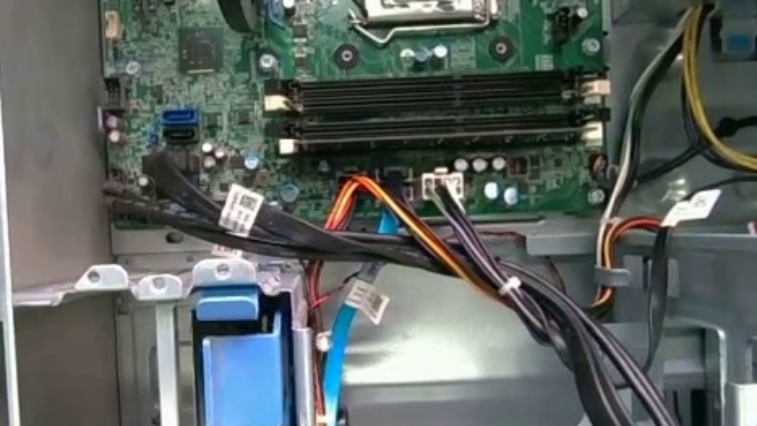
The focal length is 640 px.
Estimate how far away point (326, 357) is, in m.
0.272
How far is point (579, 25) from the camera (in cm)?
30.7
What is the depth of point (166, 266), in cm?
32.5
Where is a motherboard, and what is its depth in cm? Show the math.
Pixel: (323, 17)
Edge pixels: (102, 37), (603, 37)
Apparent size = 603 − 102 = 501 px
Real size ≈ 24.2 cm
Depth = focal length × real size / apparent size = 640 × 24.2 / 501 = 30.9 cm
